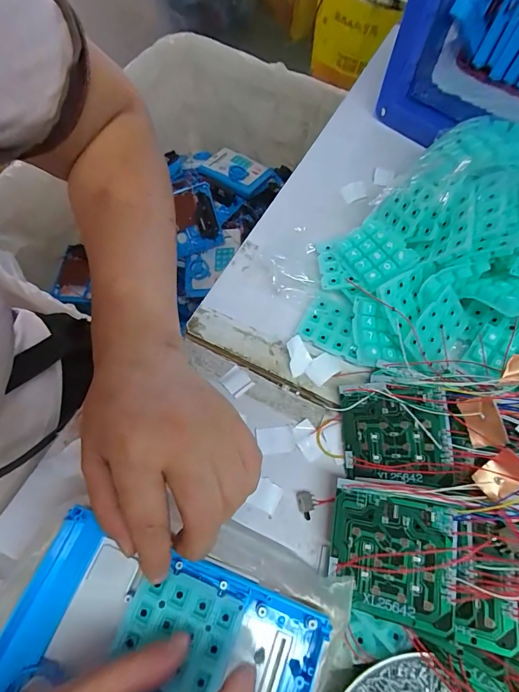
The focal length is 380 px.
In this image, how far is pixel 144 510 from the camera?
0.182m

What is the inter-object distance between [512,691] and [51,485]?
305 millimetres

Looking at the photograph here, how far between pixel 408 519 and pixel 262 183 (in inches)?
37.74

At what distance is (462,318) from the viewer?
310 mm

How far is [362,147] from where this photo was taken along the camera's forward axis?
43.5 centimetres

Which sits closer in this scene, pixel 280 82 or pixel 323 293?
pixel 323 293

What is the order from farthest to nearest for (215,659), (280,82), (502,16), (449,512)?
(280,82)
(502,16)
(449,512)
(215,659)

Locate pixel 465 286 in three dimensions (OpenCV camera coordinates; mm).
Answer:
(164, -47, 299)

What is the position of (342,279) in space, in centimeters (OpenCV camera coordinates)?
(7.2, -5.6, 32.3)

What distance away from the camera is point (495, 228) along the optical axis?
0.902 ft

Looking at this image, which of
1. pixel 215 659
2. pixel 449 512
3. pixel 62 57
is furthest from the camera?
pixel 62 57

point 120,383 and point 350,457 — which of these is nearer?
point 120,383

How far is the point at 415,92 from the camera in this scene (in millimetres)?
439

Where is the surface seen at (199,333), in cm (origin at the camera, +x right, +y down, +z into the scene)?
(-5.0, -1.0, 31.4)

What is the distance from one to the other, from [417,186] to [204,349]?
0.224m

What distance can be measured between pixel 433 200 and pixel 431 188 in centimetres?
1.2

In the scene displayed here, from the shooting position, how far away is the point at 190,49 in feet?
3.217

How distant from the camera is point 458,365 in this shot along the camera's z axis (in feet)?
0.915

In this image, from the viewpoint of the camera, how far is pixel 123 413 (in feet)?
0.632

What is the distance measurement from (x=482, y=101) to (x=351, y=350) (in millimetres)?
386

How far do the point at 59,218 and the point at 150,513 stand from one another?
966mm

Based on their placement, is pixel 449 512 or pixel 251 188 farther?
pixel 251 188

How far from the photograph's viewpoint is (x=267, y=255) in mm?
355
